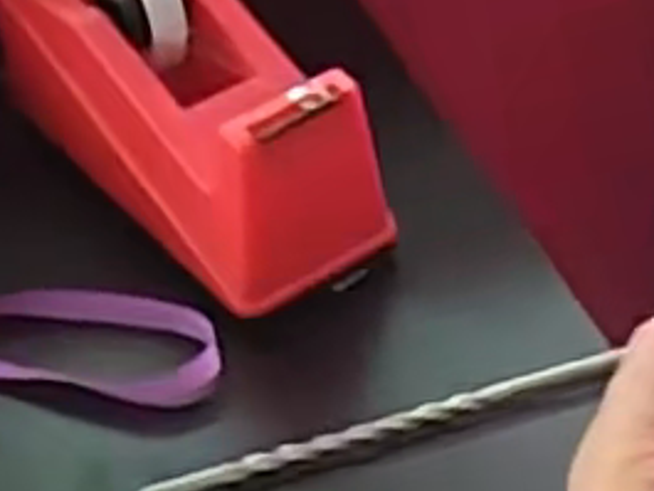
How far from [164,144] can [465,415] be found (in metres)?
0.124

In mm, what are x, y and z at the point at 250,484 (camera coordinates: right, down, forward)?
(-21, 67, 408)

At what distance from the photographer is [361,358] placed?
1.548 feet

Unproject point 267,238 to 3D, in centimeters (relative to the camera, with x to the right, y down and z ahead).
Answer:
(-1.8, -0.2, 43.6)

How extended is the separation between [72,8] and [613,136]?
32.01 inches

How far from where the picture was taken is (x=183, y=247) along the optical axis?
461 mm

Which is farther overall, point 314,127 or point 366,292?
point 366,292

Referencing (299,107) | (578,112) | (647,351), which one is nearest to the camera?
(647,351)

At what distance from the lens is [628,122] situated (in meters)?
1.219

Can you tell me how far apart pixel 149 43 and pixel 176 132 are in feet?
0.125

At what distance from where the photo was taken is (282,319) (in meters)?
0.454

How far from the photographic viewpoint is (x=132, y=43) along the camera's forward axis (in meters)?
0.468

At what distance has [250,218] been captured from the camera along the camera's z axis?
1.412 feet

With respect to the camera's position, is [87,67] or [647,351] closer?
[647,351]

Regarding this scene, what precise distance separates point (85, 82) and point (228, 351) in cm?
10.2

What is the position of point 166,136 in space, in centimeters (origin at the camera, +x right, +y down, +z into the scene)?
(-4.9, -3.3, 45.0)

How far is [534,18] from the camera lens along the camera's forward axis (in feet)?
4.106

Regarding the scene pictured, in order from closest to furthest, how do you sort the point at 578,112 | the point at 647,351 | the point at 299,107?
the point at 647,351 < the point at 299,107 < the point at 578,112

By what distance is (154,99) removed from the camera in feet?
1.486

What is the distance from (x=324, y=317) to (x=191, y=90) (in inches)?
3.47

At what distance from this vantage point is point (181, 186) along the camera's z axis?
0.452 metres

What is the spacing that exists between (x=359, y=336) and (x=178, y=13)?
11.8cm

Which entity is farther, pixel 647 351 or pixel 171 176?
pixel 171 176
